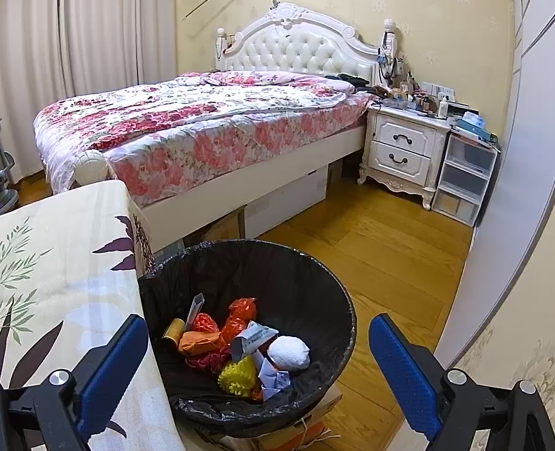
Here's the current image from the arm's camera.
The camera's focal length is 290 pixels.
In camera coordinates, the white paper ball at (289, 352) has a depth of 0.3 m.
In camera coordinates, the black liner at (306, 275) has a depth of 0.4 m.
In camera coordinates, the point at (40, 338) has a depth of 0.2 m.
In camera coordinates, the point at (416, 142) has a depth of 1.5 m.
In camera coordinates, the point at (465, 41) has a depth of 1.3 m.
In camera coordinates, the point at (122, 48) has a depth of 2.3 m.
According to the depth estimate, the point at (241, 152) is 1.0 m from the camera.
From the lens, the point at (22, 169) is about 2.0 m away.
